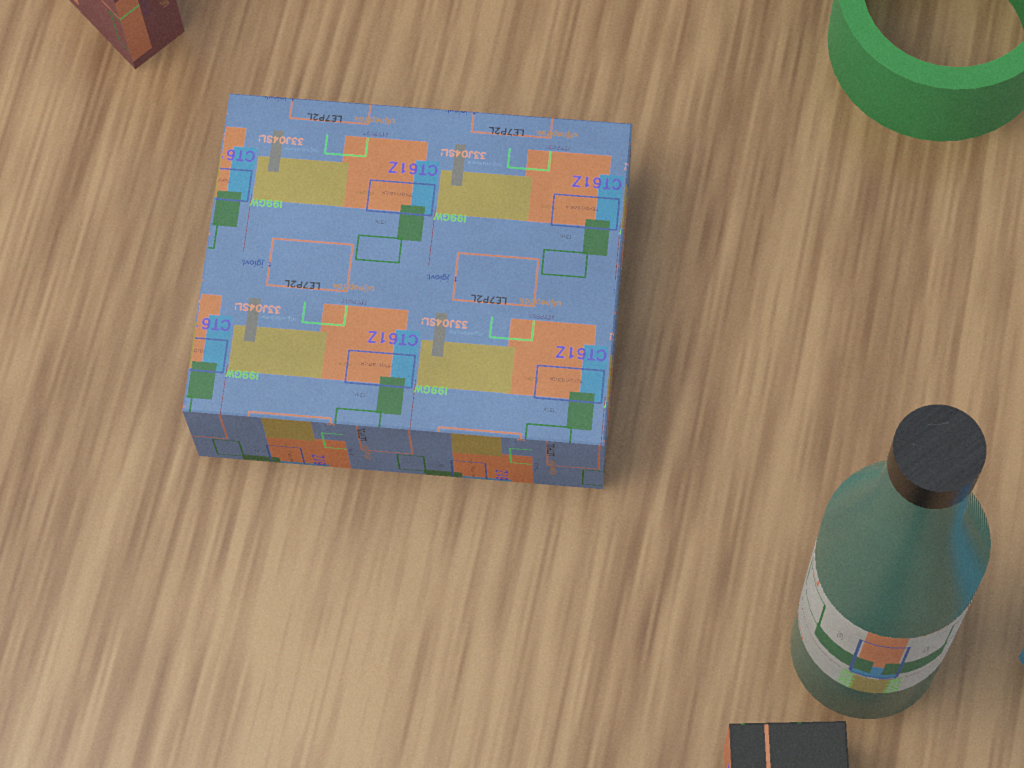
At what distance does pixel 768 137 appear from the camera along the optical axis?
3.806ft

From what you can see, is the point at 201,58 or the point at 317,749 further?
the point at 201,58

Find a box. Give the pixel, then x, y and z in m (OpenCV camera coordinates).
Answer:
(411, 291), at (-0.040, -0.037, 1.078)

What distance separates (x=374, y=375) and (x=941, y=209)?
261 millimetres

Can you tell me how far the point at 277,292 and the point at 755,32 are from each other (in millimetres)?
253

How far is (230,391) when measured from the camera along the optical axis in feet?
3.49

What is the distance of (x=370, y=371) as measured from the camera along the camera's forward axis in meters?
1.07

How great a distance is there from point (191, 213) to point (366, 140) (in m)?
0.10

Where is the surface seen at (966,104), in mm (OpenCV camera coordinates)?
(191, -117, 1126)

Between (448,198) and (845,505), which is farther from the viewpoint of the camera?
(448,198)

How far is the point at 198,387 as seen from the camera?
1.06 meters

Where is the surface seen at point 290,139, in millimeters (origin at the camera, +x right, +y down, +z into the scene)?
(-91, -101, 1104)

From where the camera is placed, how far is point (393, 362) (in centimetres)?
106.7

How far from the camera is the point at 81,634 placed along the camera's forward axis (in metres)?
1.08

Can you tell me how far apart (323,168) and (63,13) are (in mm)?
169

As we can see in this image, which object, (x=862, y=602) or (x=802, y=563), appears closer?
(x=862, y=602)

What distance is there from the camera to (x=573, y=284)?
3.537 feet

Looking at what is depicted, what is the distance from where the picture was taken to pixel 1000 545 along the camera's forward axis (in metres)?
1.09
